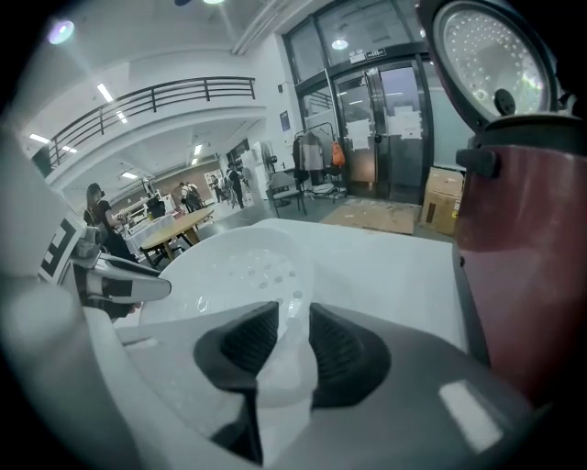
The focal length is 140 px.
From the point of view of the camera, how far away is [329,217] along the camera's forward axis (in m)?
2.119

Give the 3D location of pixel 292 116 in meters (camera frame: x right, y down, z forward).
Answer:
(-0.073, -2.698, 2.563)

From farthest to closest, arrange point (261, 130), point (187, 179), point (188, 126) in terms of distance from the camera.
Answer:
point (187, 179) > point (261, 130) > point (188, 126)

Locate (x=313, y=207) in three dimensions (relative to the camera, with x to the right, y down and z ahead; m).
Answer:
(0.345, -0.531, 2.626)

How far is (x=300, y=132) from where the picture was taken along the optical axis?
2.707 meters

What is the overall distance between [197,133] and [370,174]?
4666 millimetres

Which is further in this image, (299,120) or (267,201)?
(267,201)

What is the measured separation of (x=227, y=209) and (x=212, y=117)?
105.87 inches

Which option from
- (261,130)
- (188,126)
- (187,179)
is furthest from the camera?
(187,179)

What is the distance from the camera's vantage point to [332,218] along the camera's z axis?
2.047m

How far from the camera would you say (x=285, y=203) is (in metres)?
3.195

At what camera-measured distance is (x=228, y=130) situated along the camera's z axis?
369.2 cm

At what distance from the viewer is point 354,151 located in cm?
236.5

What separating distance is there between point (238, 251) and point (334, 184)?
3279 mm

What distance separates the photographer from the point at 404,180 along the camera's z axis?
1.953m

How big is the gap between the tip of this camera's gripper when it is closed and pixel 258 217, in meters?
2.847

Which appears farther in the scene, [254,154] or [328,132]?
[254,154]

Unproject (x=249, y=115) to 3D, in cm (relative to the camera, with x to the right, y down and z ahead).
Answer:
(-117.6, -305.6, 277.0)

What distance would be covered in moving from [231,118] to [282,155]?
1590 millimetres

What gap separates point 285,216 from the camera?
2544mm

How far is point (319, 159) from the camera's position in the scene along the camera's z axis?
2.734 metres

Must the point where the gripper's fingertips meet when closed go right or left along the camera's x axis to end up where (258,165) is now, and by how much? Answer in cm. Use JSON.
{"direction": "left", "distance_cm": 107.7}

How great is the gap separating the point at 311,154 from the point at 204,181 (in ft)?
15.930

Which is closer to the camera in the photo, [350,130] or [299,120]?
[350,130]

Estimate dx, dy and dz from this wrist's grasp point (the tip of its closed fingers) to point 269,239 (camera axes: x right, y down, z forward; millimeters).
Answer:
(-26, -48, 65)

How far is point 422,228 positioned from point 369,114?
2.079m
